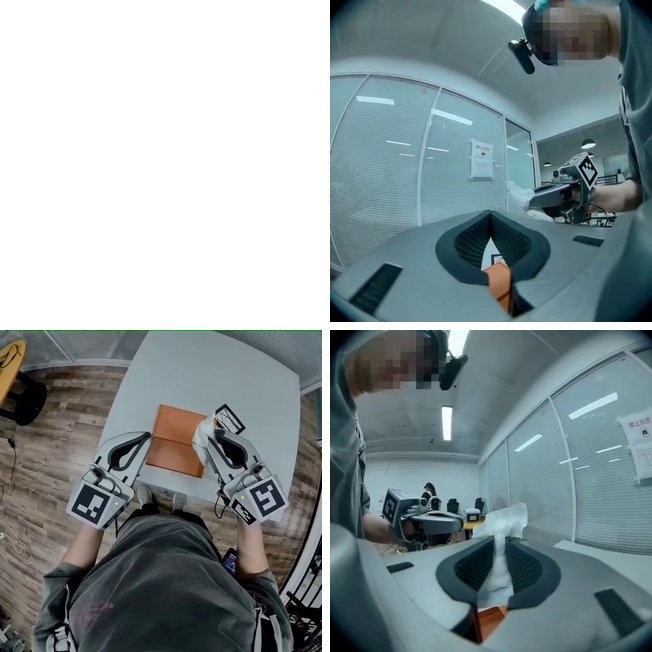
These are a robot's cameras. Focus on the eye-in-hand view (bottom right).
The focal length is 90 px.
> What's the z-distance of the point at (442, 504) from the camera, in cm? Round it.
Around 331 cm.
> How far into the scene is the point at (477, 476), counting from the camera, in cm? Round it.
Around 373 cm.
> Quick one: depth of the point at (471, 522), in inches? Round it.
Around 67 in.
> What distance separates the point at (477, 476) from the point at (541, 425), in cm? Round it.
Around 303 cm.
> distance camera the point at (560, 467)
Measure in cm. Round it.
Around 79 cm.
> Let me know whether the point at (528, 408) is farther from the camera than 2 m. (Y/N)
N.
